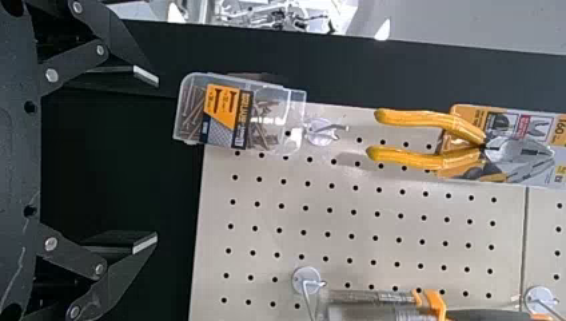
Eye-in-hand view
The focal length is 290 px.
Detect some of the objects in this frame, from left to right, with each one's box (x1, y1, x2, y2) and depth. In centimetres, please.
beige pegboard: [190, 104, 525, 321], 35.1 cm
white pegboard hook: [291, 266, 327, 321], 33.9 cm
white pegboard hook: [306, 118, 350, 146], 35.2 cm
yellow handled pliers: [366, 108, 554, 170], 26.0 cm
beige pegboard: [523, 187, 566, 314], 35.5 cm
white pegboard hook: [525, 286, 566, 321], 34.9 cm

